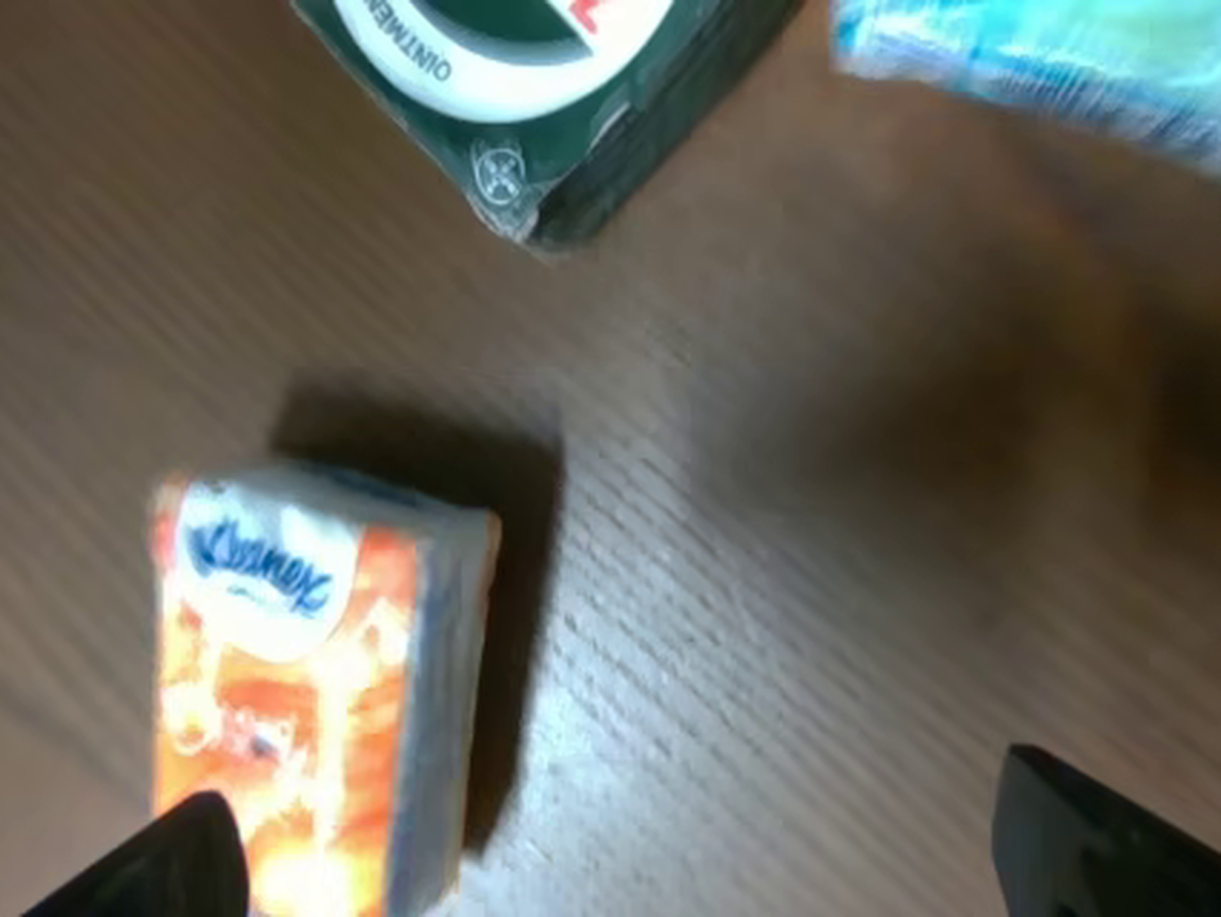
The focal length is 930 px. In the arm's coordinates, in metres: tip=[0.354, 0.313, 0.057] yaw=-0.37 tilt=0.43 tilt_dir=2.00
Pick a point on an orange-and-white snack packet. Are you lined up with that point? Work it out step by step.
Orange-and-white snack packet: pixel (322, 568)
Spot straight below the gripper: (709, 674)
Offset right in the image ≈ -0.053 m
Offset up in the image ≈ 0.020 m
Image right, in the arm's axes = (cos(yaw), sin(yaw)) = (cos(-0.37), sin(-0.37)) = (0.932, -0.362)
Image up, in the arm's axes = (-sin(yaw), cos(yaw)) = (0.362, 0.932)
Move = offset right * image right + offset up * image up = -0.053 * (0.932, -0.362) + 0.020 * (0.362, 0.932) = (-0.042, 0.038) m
New position = tip + move = (0.354, 0.313) + (-0.042, 0.038) = (0.312, 0.351) m
Length of the move = sqrt((-0.042)^2 + 0.038^2) = 0.057 m
Lined up (within 0.02 m)? 0.057 >= 0.02, so no
